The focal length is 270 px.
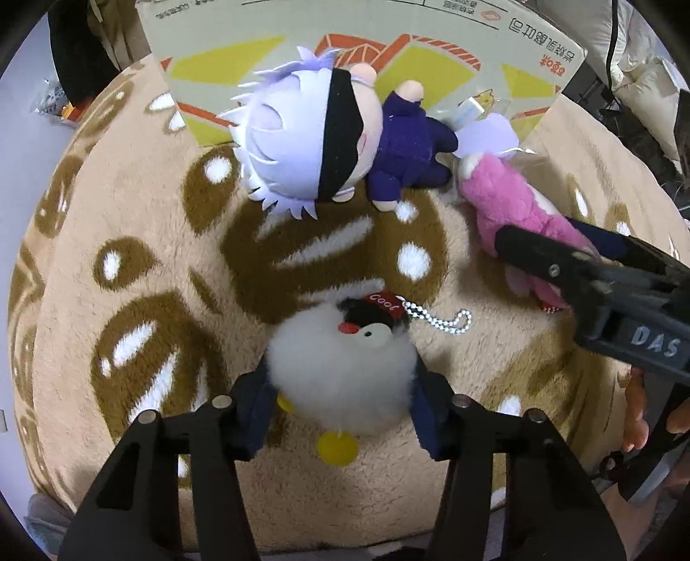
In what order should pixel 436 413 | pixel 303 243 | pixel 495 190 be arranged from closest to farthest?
pixel 436 413
pixel 495 190
pixel 303 243

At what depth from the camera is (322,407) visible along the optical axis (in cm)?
8.4

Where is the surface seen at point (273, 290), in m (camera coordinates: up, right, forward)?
(-0.005, -0.033, 0.129)

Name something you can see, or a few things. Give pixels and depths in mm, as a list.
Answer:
- white fluffy toy [340, 367]: 84 mm
- doll [318, 133]: 94 mm
- rug [142, 216]: 127 mm

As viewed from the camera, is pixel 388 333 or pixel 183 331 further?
pixel 183 331

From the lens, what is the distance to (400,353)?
0.088 metres

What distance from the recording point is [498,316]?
13.2cm

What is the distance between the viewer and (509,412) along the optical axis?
122 millimetres

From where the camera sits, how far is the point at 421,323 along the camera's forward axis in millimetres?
128

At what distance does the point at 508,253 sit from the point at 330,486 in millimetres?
148

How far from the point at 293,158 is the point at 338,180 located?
0.078 feet

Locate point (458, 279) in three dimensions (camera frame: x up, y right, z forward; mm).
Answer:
(1, 63, 134)

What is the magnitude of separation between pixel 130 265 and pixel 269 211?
9.2 centimetres

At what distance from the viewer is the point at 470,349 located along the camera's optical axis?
12.8 centimetres

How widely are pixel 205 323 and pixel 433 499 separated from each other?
0.533 feet

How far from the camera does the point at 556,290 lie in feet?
0.353

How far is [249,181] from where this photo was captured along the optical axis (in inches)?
4.60

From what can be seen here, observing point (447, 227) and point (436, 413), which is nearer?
point (436, 413)
